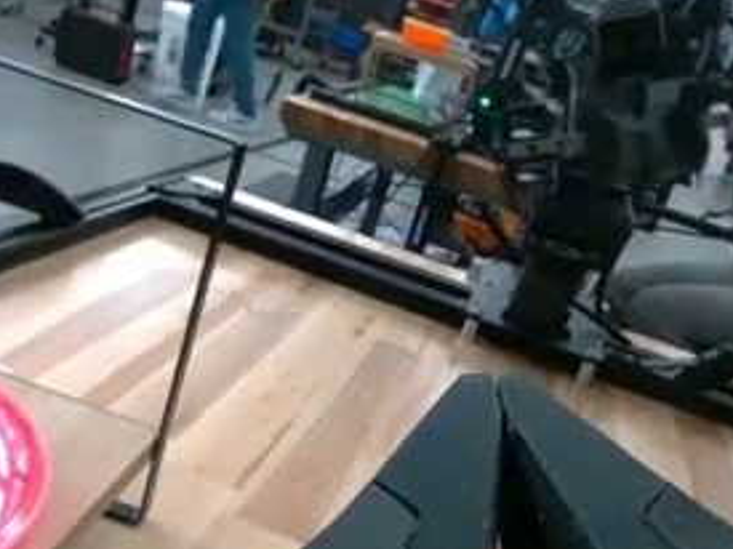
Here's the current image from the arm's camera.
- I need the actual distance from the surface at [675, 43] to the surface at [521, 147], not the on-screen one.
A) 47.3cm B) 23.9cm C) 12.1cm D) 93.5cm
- C
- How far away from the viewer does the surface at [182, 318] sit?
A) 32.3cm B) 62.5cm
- B
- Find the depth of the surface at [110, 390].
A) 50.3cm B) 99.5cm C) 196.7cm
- A
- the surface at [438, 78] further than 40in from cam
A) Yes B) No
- A
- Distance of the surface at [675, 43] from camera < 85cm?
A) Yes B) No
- A
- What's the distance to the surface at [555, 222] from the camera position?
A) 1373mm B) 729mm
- B
